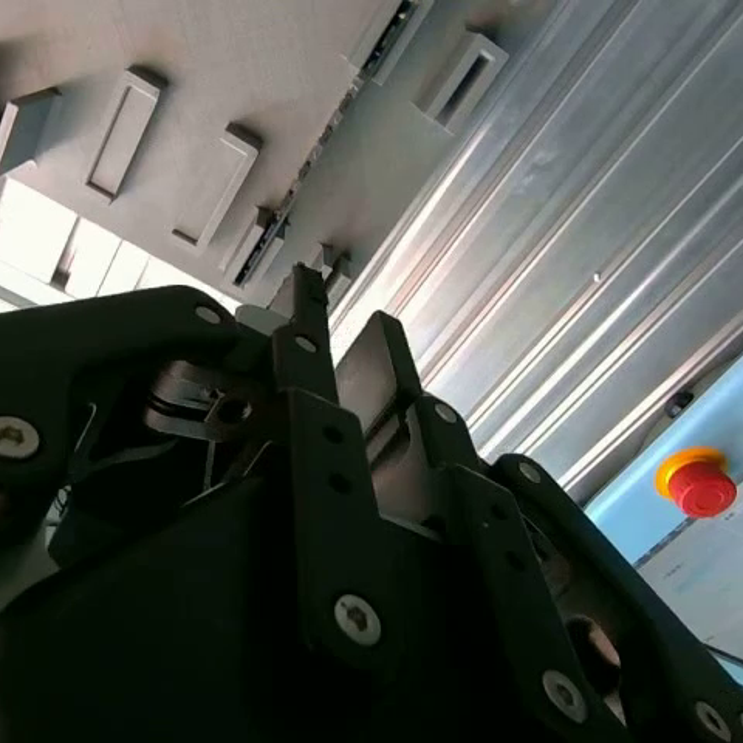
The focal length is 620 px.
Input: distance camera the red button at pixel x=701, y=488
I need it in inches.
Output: Maybe 12.2in.
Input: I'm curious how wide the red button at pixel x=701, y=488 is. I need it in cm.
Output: 3.0cm or so.
